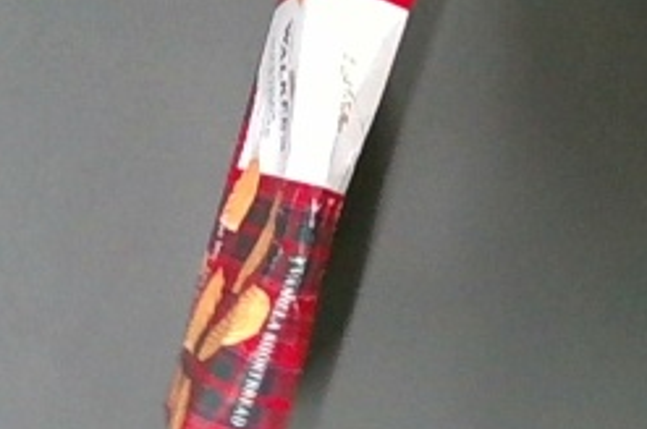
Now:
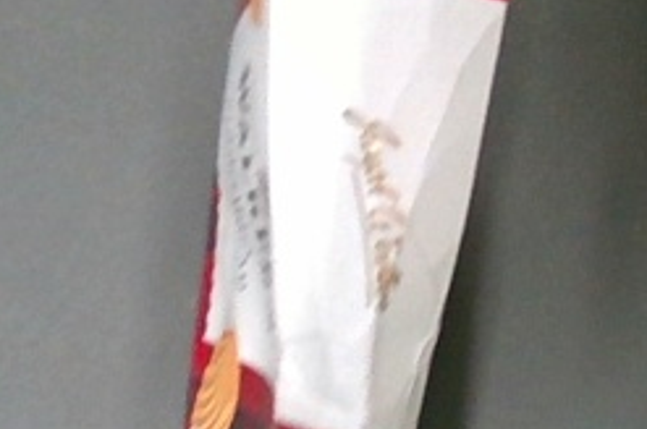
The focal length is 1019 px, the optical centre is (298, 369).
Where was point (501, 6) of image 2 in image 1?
[406, 12]
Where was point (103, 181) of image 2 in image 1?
[192, 74]
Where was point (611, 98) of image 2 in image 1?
[475, 72]
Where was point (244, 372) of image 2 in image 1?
[262, 178]
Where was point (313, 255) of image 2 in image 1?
[312, 105]
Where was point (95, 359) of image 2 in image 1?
[173, 172]
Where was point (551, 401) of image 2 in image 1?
[420, 236]
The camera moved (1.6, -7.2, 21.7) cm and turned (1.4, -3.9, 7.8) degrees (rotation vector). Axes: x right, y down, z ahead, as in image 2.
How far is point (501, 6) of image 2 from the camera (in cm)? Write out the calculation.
Match in image 1: (406, 12)
Lens distortion: small
With the camera's turn undone = (406, 12) rotated by (-1.4, 3.9, -7.8) degrees = (427, 21)
Parallax in x = 427 - 501 = -74 px
Pixels from centre = 427 - 298 = 129 px
Depth = (focal length * move right - pixels from centre * move ahead) / parallax = (1019 * 1.6 - 129 * 21.7) / (-74) = (1630.4 - 2799.3) / (-74) = -1168.9 / (-74) = 15.8 cm
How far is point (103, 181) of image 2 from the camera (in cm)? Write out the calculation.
Match in image 1: (192, 74)
Lens distortion: small
With the camera's turn undone = (192, 74) rotated by (-1.4, 3.9, -7.8) degrees = (225, 115)
Parallax in x = 225 - 103 = 122 px
Pixels from centre = 225 - 298 = -73 px
Depth = (focal length * move right - pixels from centre * move ahead) / parallax = (1019 * 1.6 - (-73) * 21.7) / 122 = (1630.4 - (-1584.1)) / 122 = 3214.5 / 122 = 26.3 cm
